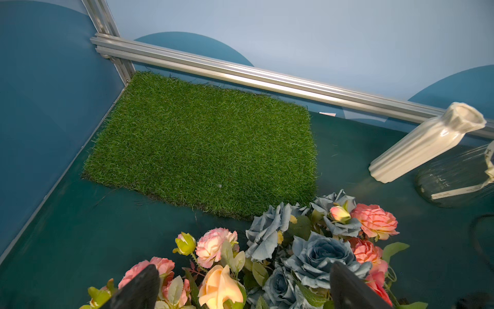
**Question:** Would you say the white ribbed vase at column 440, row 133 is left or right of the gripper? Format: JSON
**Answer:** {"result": "right"}

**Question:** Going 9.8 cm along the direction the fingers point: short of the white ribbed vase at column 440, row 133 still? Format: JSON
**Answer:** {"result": true}

